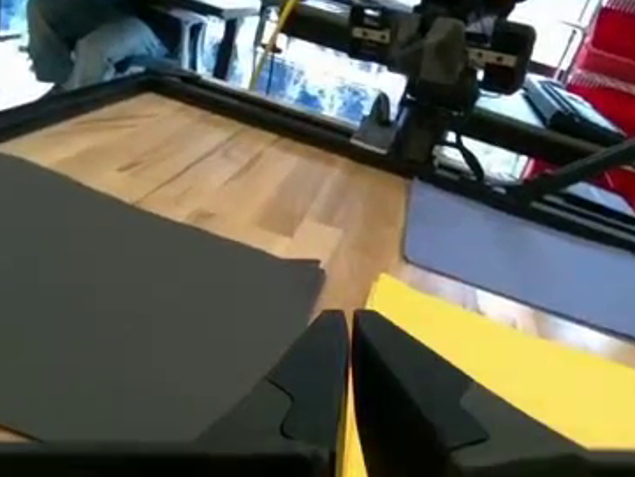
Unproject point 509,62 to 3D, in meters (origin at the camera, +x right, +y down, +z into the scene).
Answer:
(0.179, -0.165, 0.538)

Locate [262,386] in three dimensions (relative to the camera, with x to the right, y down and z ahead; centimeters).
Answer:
(-0.7, 1.9, 7.1)

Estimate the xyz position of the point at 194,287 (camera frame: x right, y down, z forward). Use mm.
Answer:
(-86, 34, 395)

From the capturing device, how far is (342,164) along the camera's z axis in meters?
0.720

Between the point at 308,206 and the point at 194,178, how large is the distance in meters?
0.117

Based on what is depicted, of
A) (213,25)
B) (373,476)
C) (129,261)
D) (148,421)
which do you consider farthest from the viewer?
(213,25)

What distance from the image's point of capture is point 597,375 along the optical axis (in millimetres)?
444

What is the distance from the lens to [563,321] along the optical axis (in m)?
0.508

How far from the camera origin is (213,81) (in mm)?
816

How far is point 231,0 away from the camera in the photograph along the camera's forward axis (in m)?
2.107

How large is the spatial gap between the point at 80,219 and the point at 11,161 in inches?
4.20

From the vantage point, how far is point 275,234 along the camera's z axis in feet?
1.644

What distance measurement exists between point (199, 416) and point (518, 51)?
0.437 m

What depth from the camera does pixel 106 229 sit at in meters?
0.428

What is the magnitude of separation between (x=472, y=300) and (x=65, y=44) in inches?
87.38

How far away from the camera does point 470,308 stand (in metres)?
0.483

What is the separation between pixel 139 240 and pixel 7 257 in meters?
0.095

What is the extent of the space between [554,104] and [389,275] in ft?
2.344

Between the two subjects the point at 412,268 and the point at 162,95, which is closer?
the point at 412,268

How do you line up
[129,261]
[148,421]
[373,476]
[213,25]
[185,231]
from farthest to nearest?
[213,25] > [185,231] > [129,261] > [148,421] > [373,476]

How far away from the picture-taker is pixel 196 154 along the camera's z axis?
617 millimetres

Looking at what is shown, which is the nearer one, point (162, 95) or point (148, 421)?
point (148, 421)

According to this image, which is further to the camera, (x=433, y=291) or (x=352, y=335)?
(x=433, y=291)
